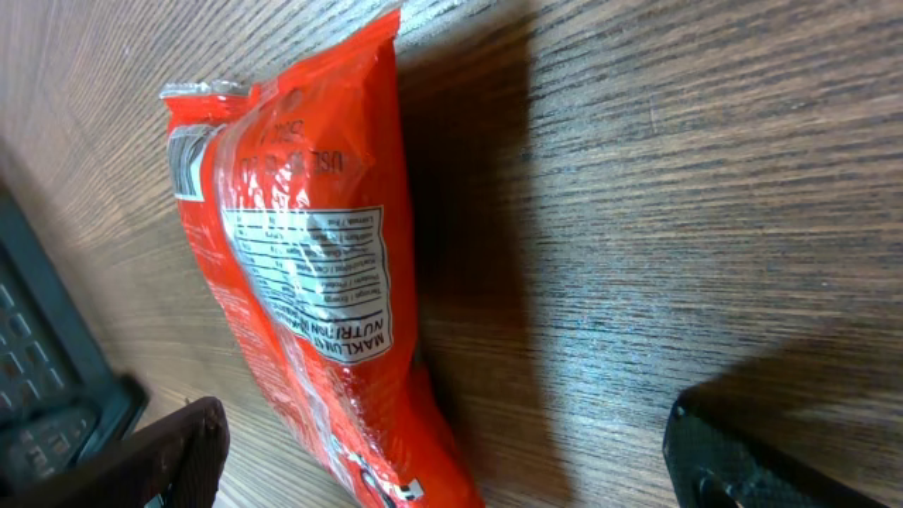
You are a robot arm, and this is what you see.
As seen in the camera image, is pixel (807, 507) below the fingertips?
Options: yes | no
yes
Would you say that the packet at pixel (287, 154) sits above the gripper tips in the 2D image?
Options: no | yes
yes
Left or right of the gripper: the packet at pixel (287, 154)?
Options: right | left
left
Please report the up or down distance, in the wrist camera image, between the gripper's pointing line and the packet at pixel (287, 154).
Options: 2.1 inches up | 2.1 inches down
2.1 inches up
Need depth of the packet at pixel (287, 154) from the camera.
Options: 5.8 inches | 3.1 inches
3.1 inches
